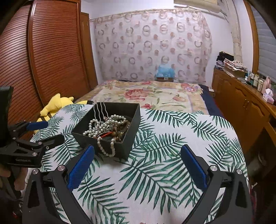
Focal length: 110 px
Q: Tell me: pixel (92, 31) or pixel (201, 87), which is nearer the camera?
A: pixel (201, 87)
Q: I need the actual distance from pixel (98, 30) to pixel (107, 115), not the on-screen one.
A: about 233.2 cm
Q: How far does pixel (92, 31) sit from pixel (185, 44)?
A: about 192.0 cm
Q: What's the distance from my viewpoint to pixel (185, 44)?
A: about 144.0 cm
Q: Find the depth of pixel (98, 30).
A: about 158.1 cm
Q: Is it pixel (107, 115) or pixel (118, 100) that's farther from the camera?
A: pixel (118, 100)
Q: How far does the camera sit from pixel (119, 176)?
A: about 17.5 cm
